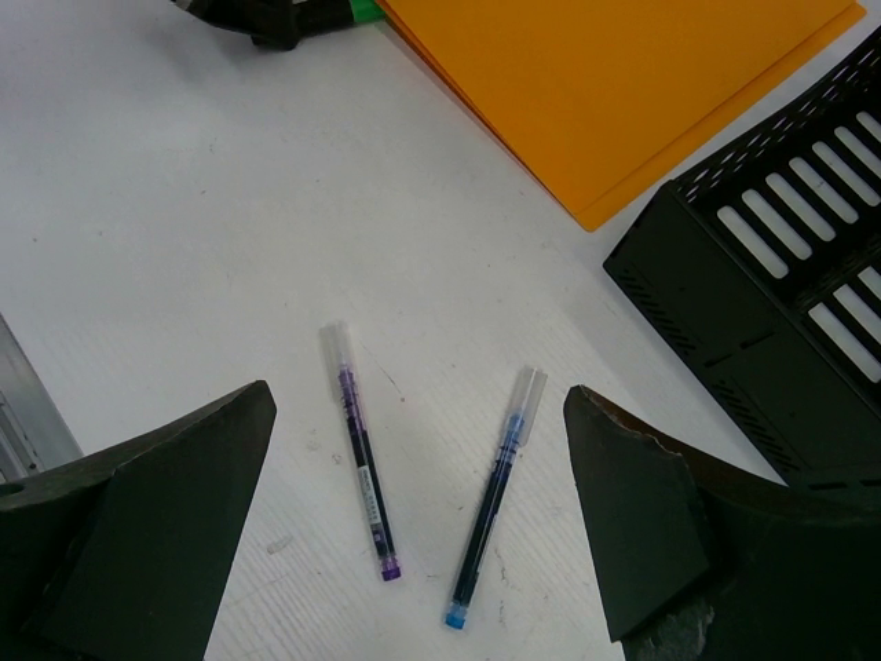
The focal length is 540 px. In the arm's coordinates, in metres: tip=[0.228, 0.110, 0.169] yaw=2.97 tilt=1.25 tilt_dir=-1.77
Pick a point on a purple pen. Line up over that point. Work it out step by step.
Purple pen: pixel (337, 333)
Going straight down, the gripper lands at: (410, 468)
Error right in the picture ≈ -0.044 m
Error up in the picture ≈ 0.076 m
Picture right, in the arm's axes = (cos(yaw), sin(yaw)) = (cos(2.97), sin(2.97)) = (-0.985, 0.171)
Picture up, in the arm's axes = (-sin(yaw), cos(yaw)) = (-0.171, -0.985)
Move = error right × picture right + error up × picture up = -0.044 × (-0.985, 0.171) + 0.076 × (-0.171, -0.985) = (0.030, -0.082) m
Target = tip + move = (0.228, 0.110) + (0.030, -0.082) = (0.258, 0.028) m
Distance to move = √(0.030² + (-0.082)²) = 0.087 m
Lined up before moving (within 0.02 m)? 0.087 ≥ 0.02, so no
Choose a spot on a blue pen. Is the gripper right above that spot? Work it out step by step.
Blue pen: pixel (530, 382)
Going straight down, the gripper lands at: (410, 468)
Error right in the picture ≈ 0.069 m
Error up in the picture ≈ 0.049 m
Picture right, in the arm's axes = (cos(yaw), sin(yaw)) = (cos(2.97), sin(2.97)) = (-0.985, 0.171)
Picture up, in the arm's axes = (-sin(yaw), cos(yaw)) = (-0.171, -0.985)
Move = error right × picture right + error up × picture up = 0.069 × (-0.985, 0.171) + 0.049 × (-0.171, -0.985) = (-0.076, -0.036) m
Target = tip + move = (0.228, 0.110) + (-0.076, -0.036) = (0.152, 0.074) m
Distance to move = √((-0.076)² + (-0.036)²) = 0.084 m
Lined up (within 0.02 m)? 0.084 ≥ 0.02, so no
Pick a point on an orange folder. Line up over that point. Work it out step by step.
Orange folder: pixel (600, 90)
Going straight down, the gripper lands at: (410, 468)
Error right in the picture ≈ 0.128 m
Error up in the picture ≈ 0.260 m
Picture right, in the arm's axes = (cos(yaw), sin(yaw)) = (cos(2.97), sin(2.97)) = (-0.985, 0.171)
Picture up, in the arm's axes = (-sin(yaw), cos(yaw)) = (-0.171, -0.985)
Move = error right × picture right + error up × picture up = 0.128 × (-0.985, 0.171) + 0.260 × (-0.171, -0.985) = (-0.171, -0.234) m
Target = tip + move = (0.228, 0.110) + (-0.171, -0.234) = (0.057, -0.124) m
Distance to move = √((-0.171)² + (-0.234)²) = 0.290 m
Lined up before moving (within 0.02 m)? 0.290 ≥ 0.02, so no
